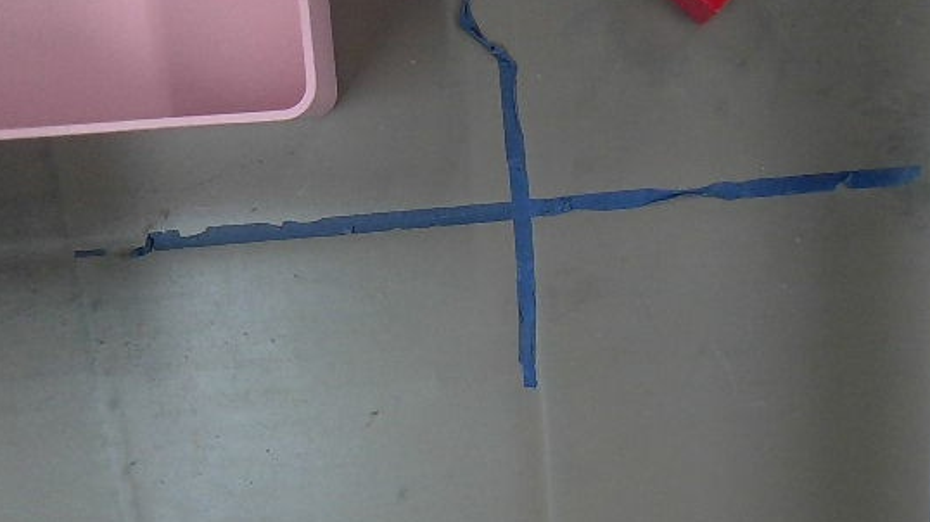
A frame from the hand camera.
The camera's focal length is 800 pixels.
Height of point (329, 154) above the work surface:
0 mm
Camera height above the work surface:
445 mm
